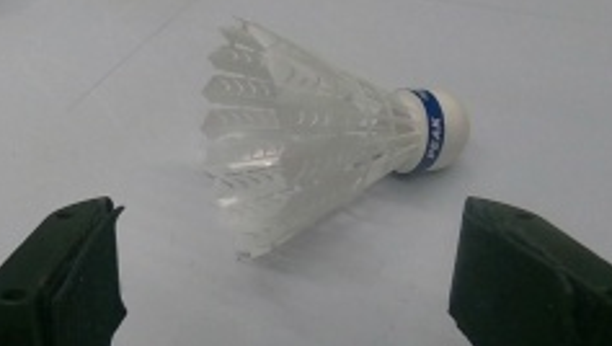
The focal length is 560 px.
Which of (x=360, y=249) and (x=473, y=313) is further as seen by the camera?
(x=360, y=249)

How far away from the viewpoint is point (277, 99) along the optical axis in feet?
0.44

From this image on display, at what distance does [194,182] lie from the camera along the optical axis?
0.19m

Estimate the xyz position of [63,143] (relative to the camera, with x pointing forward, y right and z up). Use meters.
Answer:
(0.202, -0.091, 0.011)

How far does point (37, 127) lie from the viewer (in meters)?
0.21

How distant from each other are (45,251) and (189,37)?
0.645 ft

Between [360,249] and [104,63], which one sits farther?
[104,63]

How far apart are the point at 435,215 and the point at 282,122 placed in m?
0.07

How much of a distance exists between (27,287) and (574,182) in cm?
17.3

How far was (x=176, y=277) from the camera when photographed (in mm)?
157

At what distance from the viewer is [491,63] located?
240 millimetres

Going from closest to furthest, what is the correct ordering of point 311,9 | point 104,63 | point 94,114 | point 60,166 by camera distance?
point 60,166 → point 94,114 → point 104,63 → point 311,9

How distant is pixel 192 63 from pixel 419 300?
14.5cm

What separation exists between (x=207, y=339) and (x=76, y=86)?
0.451 feet

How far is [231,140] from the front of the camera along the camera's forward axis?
7.60 inches

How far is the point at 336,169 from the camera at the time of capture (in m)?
0.15

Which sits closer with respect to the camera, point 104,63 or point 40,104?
point 40,104

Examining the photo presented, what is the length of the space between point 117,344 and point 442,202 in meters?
0.11

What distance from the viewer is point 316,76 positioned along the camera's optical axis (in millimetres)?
147

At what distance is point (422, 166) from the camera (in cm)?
17.9

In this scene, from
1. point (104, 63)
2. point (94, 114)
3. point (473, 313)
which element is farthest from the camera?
point (104, 63)

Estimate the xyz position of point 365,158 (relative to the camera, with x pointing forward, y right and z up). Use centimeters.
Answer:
(15.9, 1.6, 0.4)

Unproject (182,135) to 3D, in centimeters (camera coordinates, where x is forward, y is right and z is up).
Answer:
(20.5, -4.6, 1.4)
